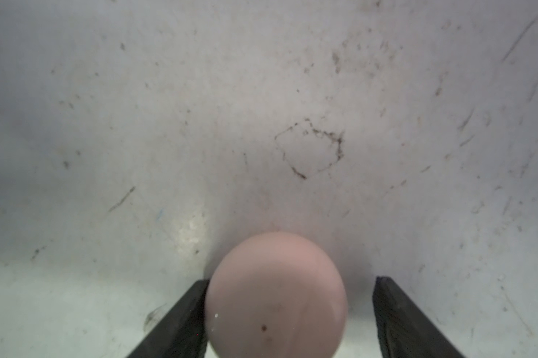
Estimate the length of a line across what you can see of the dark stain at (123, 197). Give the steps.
Physical span ~ 1.4 cm
Endpoints: (109, 212), (135, 187)
Span in the image = sqrt((135 - 109)**2 + (212 - 187)**2) = 36 px
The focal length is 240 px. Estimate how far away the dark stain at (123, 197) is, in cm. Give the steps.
Depth = focal length * physical span / span in the image = 240 * 1.4 / 36 = 9.3 cm
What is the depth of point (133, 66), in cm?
8.5
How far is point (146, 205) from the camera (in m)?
0.092
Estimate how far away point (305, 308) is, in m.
0.079
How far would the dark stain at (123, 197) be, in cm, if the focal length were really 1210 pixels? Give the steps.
Depth = focal length * physical span / span in the image = 1210 * 1.4 / 36 = 47.1 cm
